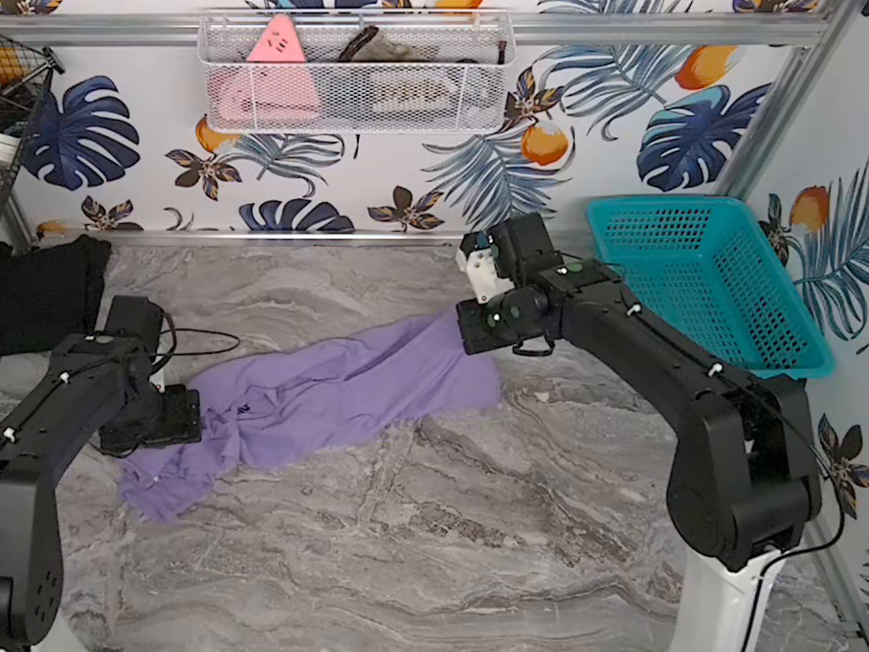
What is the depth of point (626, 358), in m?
0.62
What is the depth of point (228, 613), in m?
0.85
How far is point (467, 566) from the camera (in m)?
0.89
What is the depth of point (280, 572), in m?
0.88
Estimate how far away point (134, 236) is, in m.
1.28
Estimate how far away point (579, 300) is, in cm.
67.2
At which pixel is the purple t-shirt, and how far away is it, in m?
(257, 410), 1.020 m
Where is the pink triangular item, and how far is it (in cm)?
(276, 85), 88.3 cm
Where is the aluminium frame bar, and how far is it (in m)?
(391, 25), 0.942 m
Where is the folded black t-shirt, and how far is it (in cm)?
(54, 284), 113.8 cm
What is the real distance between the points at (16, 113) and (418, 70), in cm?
51.5
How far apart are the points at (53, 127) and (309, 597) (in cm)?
78.9
